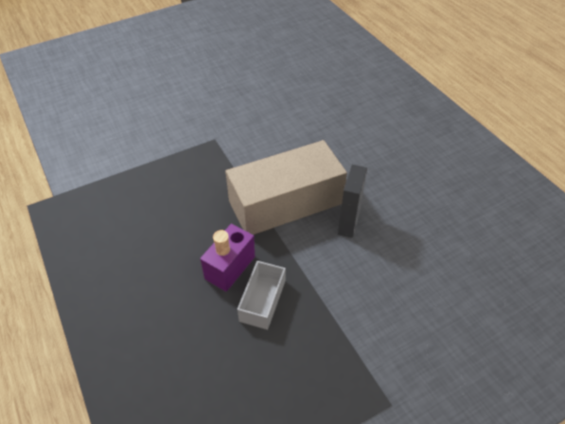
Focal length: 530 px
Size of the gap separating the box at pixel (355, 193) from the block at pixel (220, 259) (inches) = 6.4
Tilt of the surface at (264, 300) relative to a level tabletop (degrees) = 0
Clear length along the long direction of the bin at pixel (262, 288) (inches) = 3.8
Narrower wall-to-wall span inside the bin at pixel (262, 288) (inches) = 1.9
